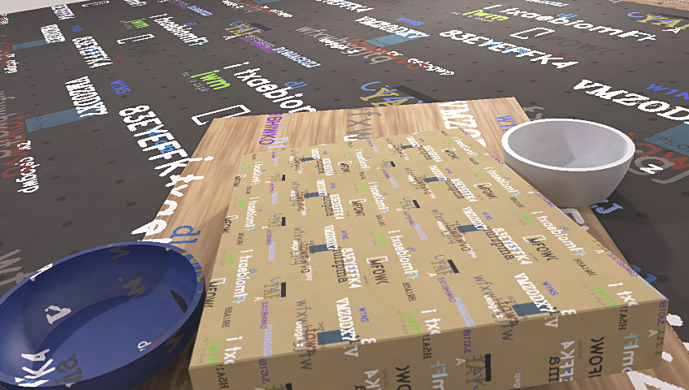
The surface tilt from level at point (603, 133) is 83°.
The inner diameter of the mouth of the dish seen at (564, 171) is 6.7 cm.
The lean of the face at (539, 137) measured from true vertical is 14°.
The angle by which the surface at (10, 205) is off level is 0°.
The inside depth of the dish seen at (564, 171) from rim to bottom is 2.4 cm.
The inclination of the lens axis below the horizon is 29°.
